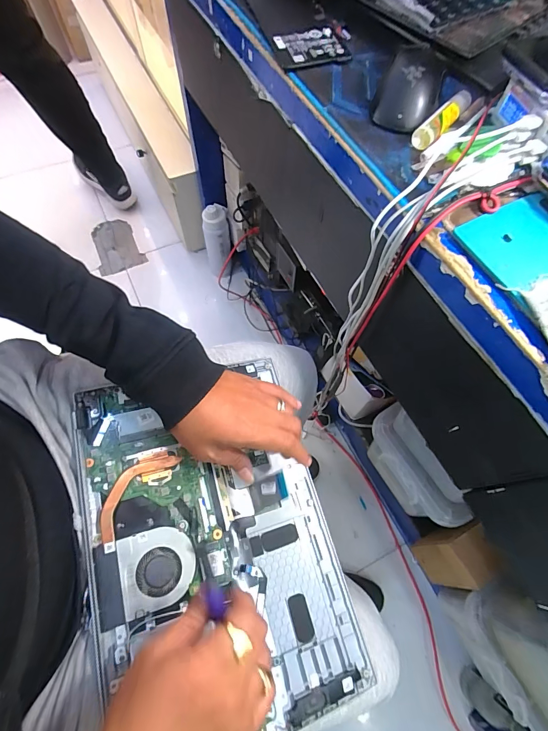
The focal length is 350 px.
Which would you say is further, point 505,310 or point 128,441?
point 128,441

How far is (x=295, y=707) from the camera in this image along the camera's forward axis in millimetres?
318

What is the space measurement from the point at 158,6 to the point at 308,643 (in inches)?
69.88

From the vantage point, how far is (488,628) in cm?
58.2

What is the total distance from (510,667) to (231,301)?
3.547 feet

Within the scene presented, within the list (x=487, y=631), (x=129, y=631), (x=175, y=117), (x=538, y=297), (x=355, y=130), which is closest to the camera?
(x=538, y=297)

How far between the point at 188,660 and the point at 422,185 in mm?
424

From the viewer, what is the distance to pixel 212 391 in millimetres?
326

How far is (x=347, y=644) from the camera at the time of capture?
0.35 meters

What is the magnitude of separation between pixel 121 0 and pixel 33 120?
0.70 m

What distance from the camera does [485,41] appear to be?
404mm

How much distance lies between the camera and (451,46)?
38.6cm

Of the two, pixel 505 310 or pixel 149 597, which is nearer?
pixel 505 310

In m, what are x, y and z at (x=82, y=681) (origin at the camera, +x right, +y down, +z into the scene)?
(-0.167, 0.276, 0.309)

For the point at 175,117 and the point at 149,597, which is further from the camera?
the point at 175,117

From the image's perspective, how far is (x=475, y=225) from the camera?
0.32m

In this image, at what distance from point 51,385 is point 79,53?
86.95 inches

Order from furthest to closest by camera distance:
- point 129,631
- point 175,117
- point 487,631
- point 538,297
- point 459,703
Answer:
point 175,117 > point 459,703 > point 487,631 > point 129,631 > point 538,297

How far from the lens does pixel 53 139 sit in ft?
5.98

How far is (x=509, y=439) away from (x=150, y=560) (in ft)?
1.23

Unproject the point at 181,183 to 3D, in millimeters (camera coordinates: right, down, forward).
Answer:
(-285, -562, 1091)

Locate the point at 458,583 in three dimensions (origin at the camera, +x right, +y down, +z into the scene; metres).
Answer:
(0.339, 0.402, 0.651)

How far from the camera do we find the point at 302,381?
485 millimetres
